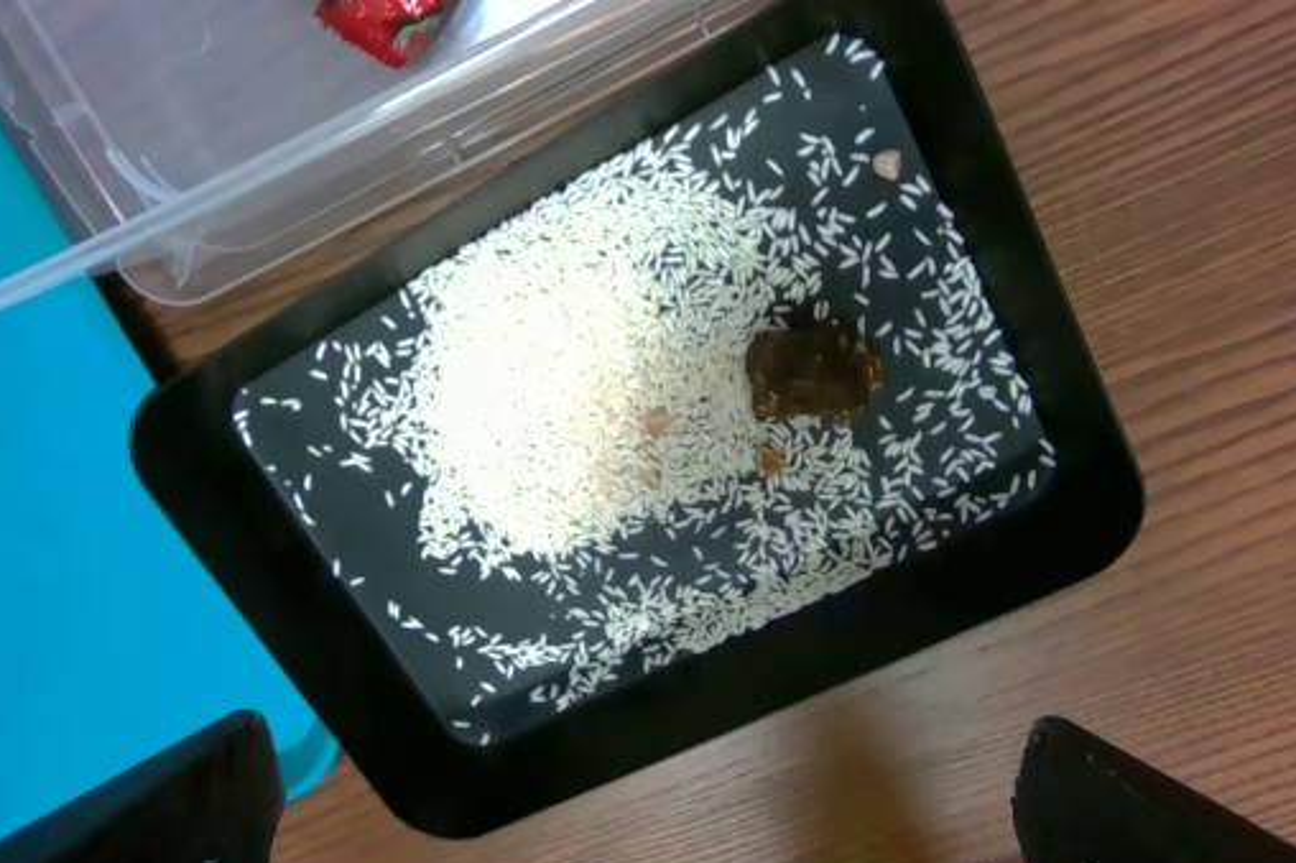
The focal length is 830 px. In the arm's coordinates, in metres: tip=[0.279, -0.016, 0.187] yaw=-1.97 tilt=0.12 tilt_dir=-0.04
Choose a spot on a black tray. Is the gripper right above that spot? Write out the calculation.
Black tray: pixel (455, 787)
Where the gripper would land: (671, 380)
Error right in the image ≈ -0.079 m
Error up in the image ≈ -0.157 m
Image right, in the arm's axes = (cos(yaw), sin(yaw)) = (cos(-1.97), sin(-1.97)) = (-0.389, -0.921)
Image up, in the arm's axes = (-sin(yaw), cos(yaw)) = (0.921, -0.389)
Move = error right · image right + error up · image up = -0.079 · (-0.389, -0.921) + (-0.157) · (0.921, -0.389) = (-0.114, 0.134) m
Goal = tip + move = (0.279, -0.016) + (-0.114, 0.134) = (0.165, 0.118) m
Length of the move = √((-0.114)² + 0.134²) = 0.176 m
Lined up (within 0.02 m)? 0.176 ≥ 0.02, so no
